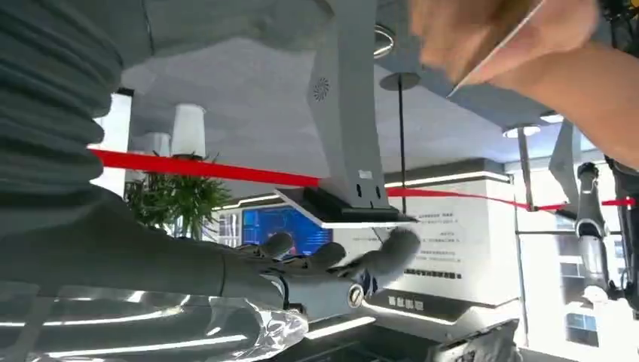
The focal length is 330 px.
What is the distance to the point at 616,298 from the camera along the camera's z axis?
55.99 inches

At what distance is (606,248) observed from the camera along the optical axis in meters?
1.458

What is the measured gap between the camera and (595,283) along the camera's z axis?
145.2 cm

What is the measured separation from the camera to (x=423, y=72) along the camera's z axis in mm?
2361

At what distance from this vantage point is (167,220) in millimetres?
2923

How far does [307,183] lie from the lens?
1.361m
